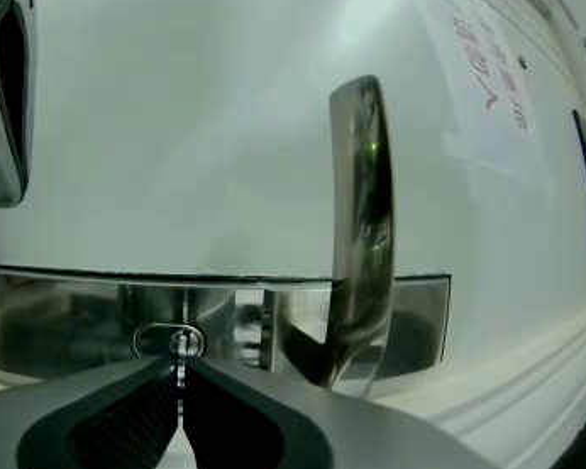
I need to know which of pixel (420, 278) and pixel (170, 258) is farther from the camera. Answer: Probably pixel (420, 278).
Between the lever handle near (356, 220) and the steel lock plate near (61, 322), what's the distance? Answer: It's about 15.7 cm.
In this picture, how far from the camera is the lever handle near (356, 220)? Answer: I'd estimate 10.4 cm.
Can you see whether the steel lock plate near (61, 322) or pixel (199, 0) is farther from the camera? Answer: Pixel (199, 0), I'd say.
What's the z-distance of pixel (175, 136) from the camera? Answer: It's 13.7 cm away.
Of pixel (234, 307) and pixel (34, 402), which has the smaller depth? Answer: pixel (34, 402)
